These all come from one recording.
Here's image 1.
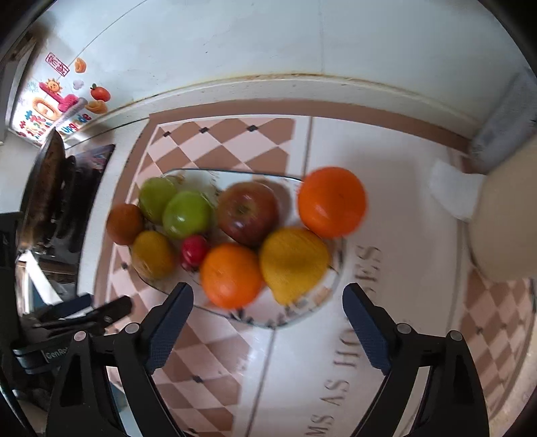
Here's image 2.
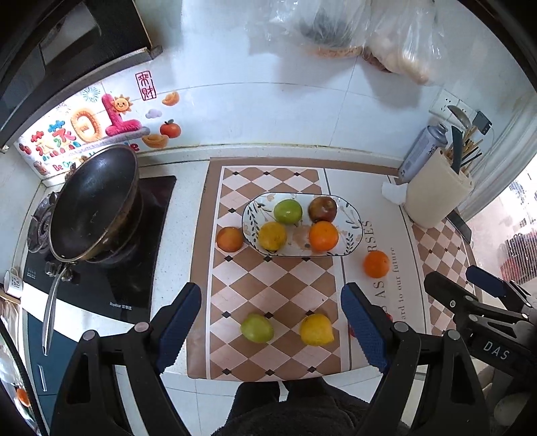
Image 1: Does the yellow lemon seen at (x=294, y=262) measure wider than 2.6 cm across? yes
